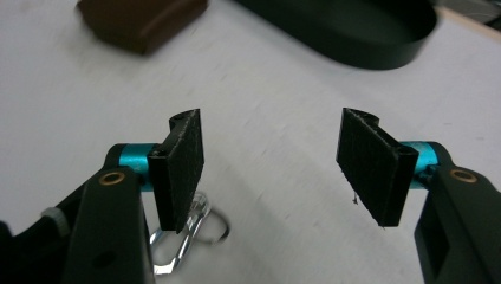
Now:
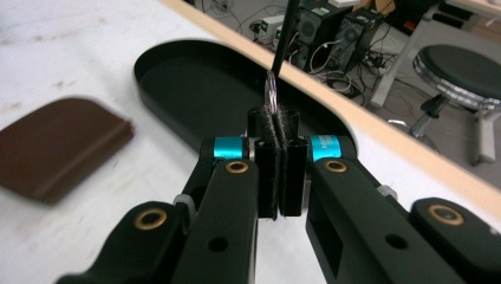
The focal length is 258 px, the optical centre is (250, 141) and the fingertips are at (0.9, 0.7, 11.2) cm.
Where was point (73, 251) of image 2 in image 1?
[174, 89]
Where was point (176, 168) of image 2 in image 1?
[252, 35]
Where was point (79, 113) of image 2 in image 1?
out of view
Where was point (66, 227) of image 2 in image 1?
[163, 73]
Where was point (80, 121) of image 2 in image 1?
out of view
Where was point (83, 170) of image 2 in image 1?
[170, 26]
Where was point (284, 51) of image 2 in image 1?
out of view
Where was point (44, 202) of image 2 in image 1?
[139, 53]
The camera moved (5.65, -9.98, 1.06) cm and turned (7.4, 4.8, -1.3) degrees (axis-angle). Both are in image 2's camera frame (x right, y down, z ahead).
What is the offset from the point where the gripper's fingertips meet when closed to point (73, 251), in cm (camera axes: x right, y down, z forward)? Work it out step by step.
Match in image 1: (174, 89)
Lens distortion: small
Without the rotation = (174, 89) rotated by (-7.4, -4.8, 1.3) degrees = (152, 120)
Shift in y = 120 - 251 = -131 px
Pixels from centre = 120 - 141 = -21 px
Depth = (focal length * move down - pixels from centre * move ahead) / shift = (258 * (-9.98) - (-21) * 1.06) / (-131) = (-2574.84 - (-22.26)) / (-131) = -2552.58 / (-131) = 19.5 cm
Right of the camera = (x - centre x) * depth / focal length = (73 - 250) * 19.5 / 258 = -13.4 cm
Down from the camera = (y - centre y) * depth / focal length = (251 - 141) * 19.5 / 258 = 8.3 cm
Offset = (right, down, depth) - fingertips = (-13.4, 8.3, 19.5) - (0.9, 0.7, 11.2) = (-14.3, 7.6, 8.3) cm
Between the fingers? no
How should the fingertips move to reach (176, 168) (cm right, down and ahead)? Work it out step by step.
Match in image 1: (252, 35)
Lens distortion: small
Without the rotation = (252, 35) rotated by (-7.4, -4.8, 1.3) degrees = (233, 72)
Shift in y = 72 - 168 = -96 px
Pixels from centre = 72 - 141 = -69 px
Depth = (focal length * move down - pixels from centre * move ahead) / shift = (258 * (-9.98) - (-69) * 1.06) / (-96) = (-2574.84 - (-73.14)) / (-96) = -2501.7 / (-96) = 26.1 cm
Right of the camera = (x - centre x) * depth / focal length = (176 - 250) * 26.1 / 258 = -7.5 cm
Down from the camera = (y - centre y) * depth / focal length = (168 - 141) * 26.1 / 258 = 2.7 cm
Offset = (right, down, depth) - fingertips = (-7.5, 2.7, 26.1) - (0.9, 0.7, 11.2) = (-8.4, 2.0, 14.9) cm
Between the fingers? no
